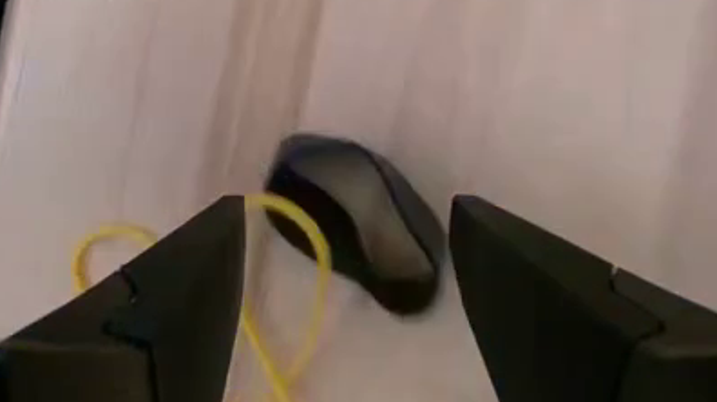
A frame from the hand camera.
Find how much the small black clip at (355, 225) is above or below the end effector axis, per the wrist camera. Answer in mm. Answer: 13 millimeters down relative to the gripper axis.
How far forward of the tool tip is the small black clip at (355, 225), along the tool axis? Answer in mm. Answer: It's 22 millimeters.
